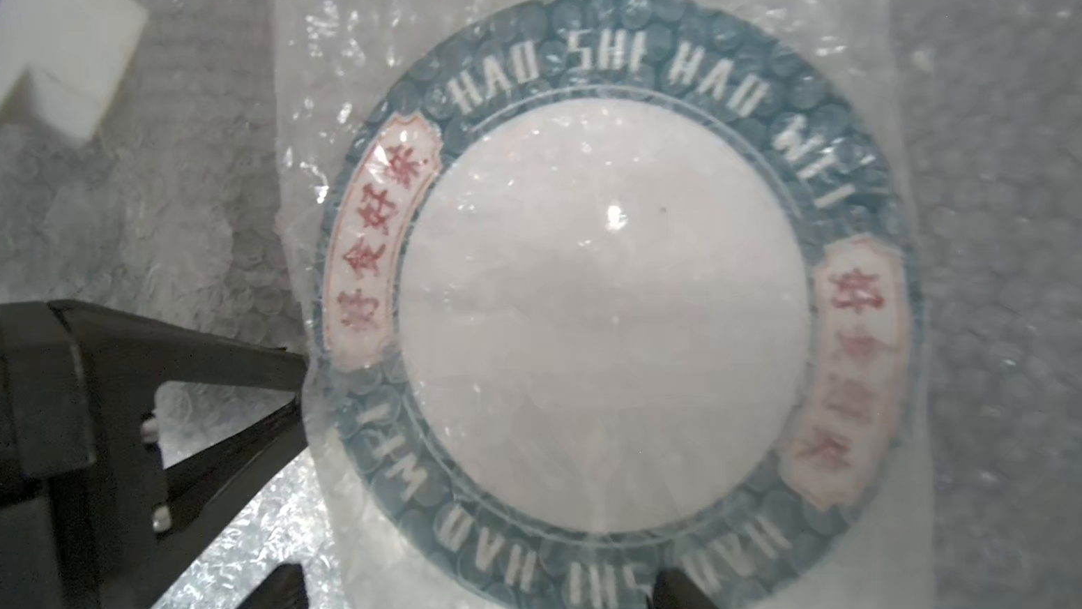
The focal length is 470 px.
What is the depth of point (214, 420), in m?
0.178
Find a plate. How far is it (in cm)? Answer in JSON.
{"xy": [618, 307], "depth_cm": 15.3}
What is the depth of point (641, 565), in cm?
15.9
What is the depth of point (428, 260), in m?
0.159
